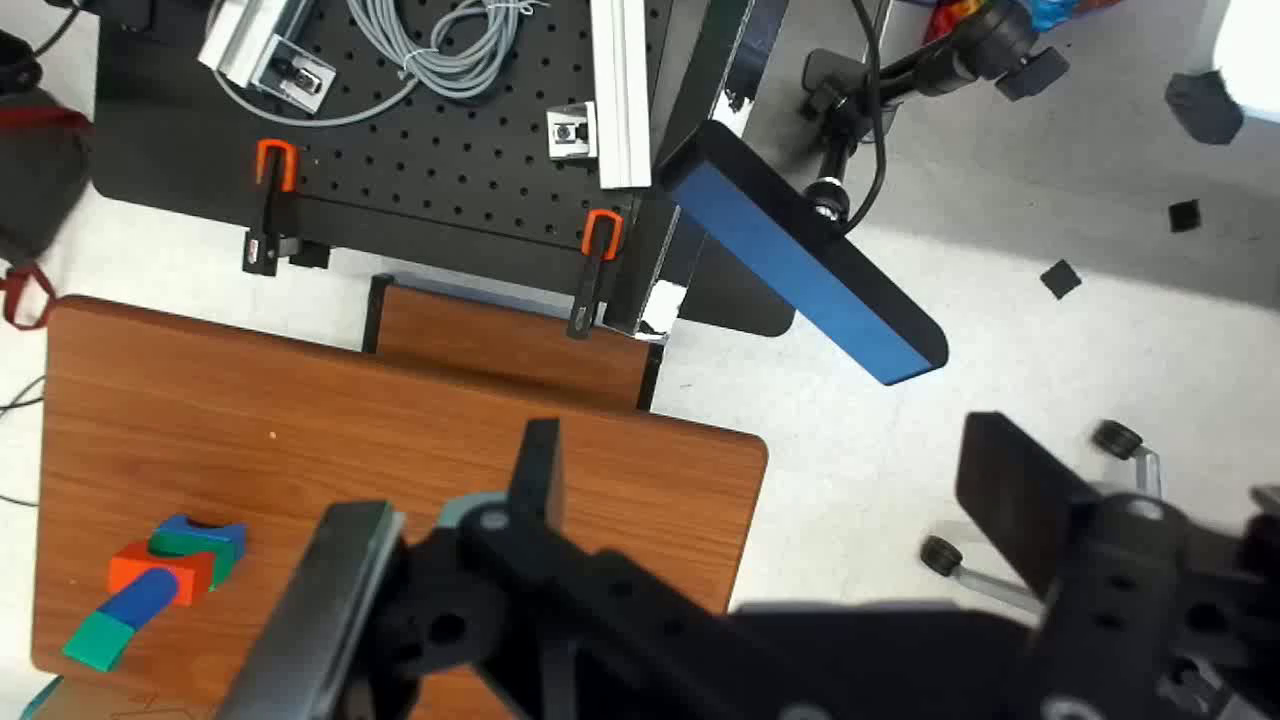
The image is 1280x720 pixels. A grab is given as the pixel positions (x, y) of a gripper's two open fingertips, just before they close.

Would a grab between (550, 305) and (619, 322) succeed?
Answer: Yes

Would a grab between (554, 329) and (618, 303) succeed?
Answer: Yes

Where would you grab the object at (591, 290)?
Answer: [[571, 267], [618, 278]]

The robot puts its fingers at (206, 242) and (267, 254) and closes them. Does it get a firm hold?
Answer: No

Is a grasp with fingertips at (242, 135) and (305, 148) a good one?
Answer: No

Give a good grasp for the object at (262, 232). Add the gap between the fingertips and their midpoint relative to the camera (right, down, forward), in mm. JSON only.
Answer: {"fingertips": [[252, 202], [292, 208]], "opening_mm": 34, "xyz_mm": [-306, -130, 609]}

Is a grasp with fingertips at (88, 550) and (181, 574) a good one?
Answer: No

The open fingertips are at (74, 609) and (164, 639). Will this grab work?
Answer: Yes

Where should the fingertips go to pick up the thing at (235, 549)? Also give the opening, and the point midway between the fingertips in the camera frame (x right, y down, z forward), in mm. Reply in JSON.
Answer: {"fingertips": [[68, 610], [171, 628]], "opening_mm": 71, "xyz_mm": [-360, 178, 508]}

